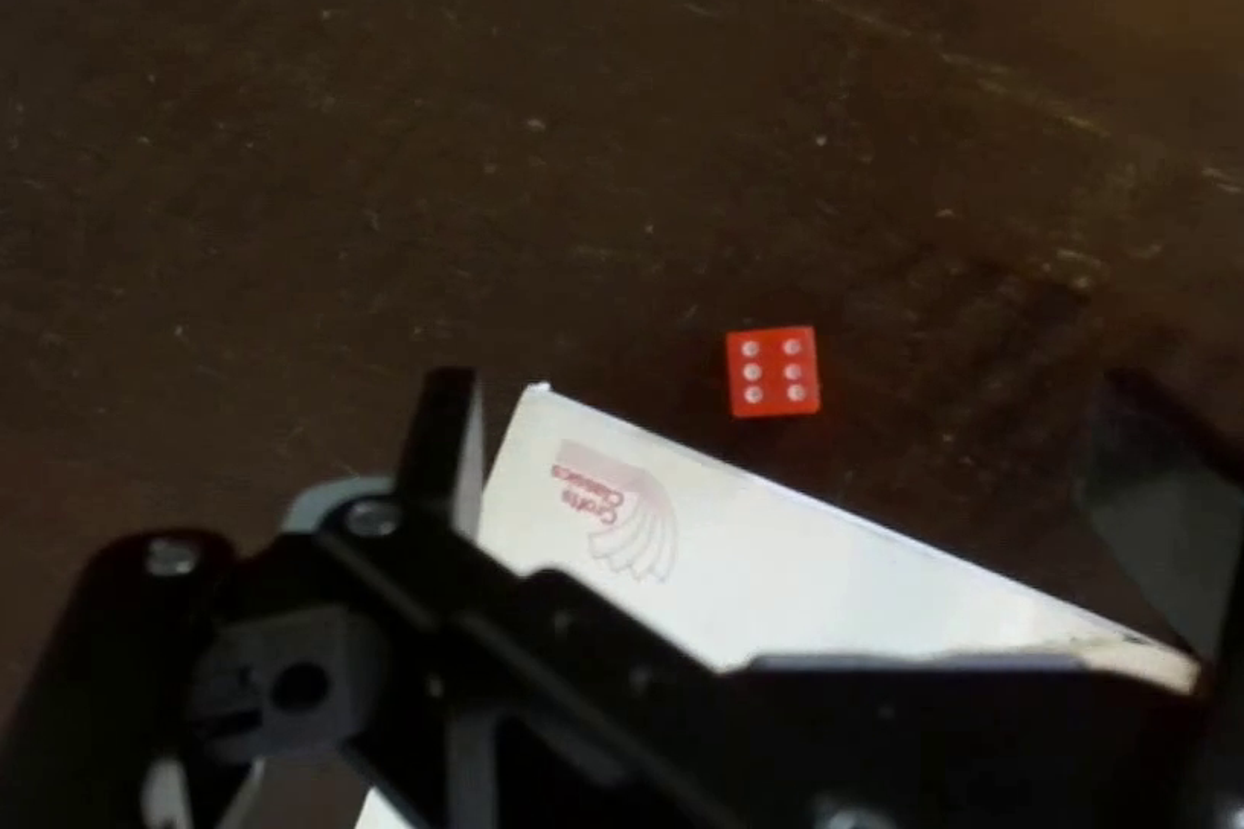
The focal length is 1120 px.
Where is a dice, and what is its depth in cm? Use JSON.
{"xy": [769, 354], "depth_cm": 19.3}
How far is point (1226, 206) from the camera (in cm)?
19.5
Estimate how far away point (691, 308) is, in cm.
21.2
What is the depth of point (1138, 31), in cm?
19.9
